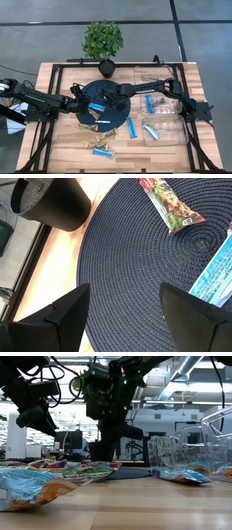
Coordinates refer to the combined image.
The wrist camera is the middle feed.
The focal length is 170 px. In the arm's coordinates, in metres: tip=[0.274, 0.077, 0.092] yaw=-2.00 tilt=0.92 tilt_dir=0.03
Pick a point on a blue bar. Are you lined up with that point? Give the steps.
Blue bar: pixel (229, 265)
Going straight down, the gripper lands at: (165, 312)
Gap right in the image ≈ 0.069 m
Gap up in the image ≈ 0.033 m
Image right, in the arm's axes = (cos(yaw), sin(yaw)) = (cos(-2.00), sin(-2.00)) = (-0.416, -0.909)
Image up, in the arm's axes = (-sin(yaw), cos(yaw)) = (0.909, -0.416)
Move = gap right × image right + gap up × image up = 0.069 × (-0.416, -0.909) + 0.033 × (0.909, -0.416) = (0.001, -0.076) m
Goal = tip + move = (0.274, 0.077) + (0.001, -0.076) = (0.275, 0.001) m
Length of the move = √(0.001² + (-0.076)²) = 0.076 m
Lined up (within 0.02 m)? 0.076 ≥ 0.02, so no
